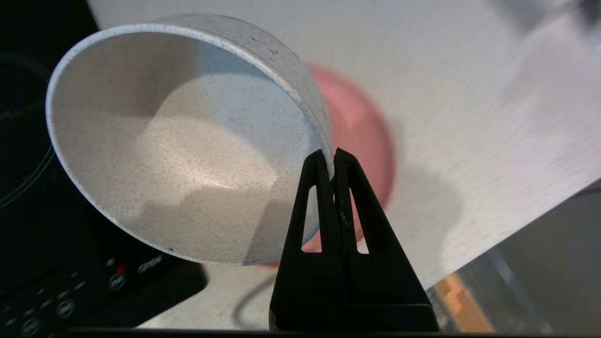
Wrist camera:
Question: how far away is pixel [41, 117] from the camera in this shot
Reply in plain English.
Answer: In this image, the depth of pixel [41, 117] is roughly 32.1 cm.

